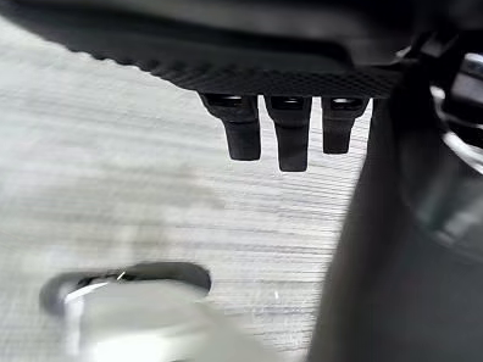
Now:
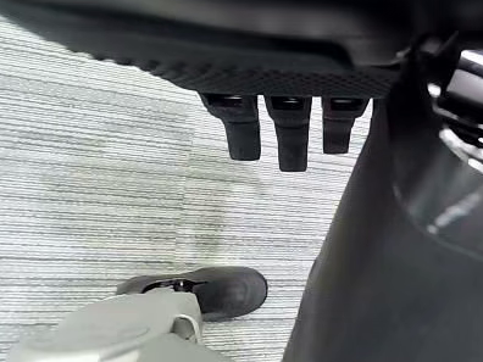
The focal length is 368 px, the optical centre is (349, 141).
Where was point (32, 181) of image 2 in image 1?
[155, 154]
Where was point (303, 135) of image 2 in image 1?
on the gripper
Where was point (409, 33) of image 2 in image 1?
on the gripper
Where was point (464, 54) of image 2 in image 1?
on the gripper
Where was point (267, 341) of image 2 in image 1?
hidden
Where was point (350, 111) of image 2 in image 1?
on the gripper
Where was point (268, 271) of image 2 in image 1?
hidden
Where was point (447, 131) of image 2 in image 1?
moved
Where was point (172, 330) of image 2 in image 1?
hidden
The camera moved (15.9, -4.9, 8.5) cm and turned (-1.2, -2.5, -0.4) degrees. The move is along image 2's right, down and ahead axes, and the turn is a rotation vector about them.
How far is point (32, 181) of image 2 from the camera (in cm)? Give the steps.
Match in image 1: (155, 154)
Lens distortion: small
Without the rotation = (155, 154) rotated by (1.2, 2.5, 0.4) degrees = (175, 145)
Parallax in x = 175 - 32 = 143 px
Pixels from centre = 175 - 349 = -174 px
Depth = (focal length * move right - pixels from centre * move ahead) / parallax = (368 * 15.9 - (-174) * 8.5) / 143 = (5851.2 - (-1479)) / 143 = 7330.2 / 143 = 51.3 cm
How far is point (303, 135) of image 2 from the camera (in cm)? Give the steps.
Match in image 1: it moves with the camera, so can't triangulate
Depth by eye ≈ 17.5 cm
